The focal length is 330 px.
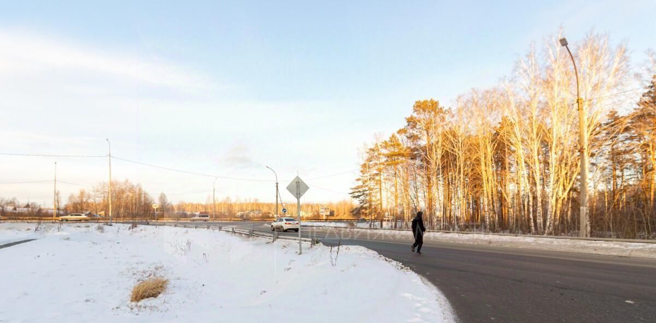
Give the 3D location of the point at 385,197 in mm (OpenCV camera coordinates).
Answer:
(7663, 4758, 43375)

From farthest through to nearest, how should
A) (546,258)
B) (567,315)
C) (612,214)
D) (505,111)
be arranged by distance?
(505,111)
(612,214)
(546,258)
(567,315)

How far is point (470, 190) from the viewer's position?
37.7m

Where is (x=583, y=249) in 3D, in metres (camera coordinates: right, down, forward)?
(11.14, 3.86, 14.26)

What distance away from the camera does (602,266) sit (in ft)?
33.0

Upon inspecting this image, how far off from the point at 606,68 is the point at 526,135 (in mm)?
6286

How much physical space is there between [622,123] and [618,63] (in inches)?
148

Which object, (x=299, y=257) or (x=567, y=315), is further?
(x=299, y=257)

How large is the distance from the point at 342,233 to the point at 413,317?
26500mm

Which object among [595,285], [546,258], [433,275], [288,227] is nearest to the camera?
[595,285]

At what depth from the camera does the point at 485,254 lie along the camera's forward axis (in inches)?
544

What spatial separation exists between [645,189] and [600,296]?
70.2 feet

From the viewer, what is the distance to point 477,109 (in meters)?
29.5

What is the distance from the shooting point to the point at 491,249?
52.1 feet

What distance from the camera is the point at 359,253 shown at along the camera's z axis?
12688mm

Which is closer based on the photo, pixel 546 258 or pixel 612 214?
pixel 546 258

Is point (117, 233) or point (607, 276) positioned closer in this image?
point (607, 276)

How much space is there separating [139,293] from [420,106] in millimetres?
30834

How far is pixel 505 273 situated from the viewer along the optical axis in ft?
30.9

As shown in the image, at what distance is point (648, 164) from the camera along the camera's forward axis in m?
22.8

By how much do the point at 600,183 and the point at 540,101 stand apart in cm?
958

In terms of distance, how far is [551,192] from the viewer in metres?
21.0

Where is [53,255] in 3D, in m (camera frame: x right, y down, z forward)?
(-14.70, 5.05, 17.47)
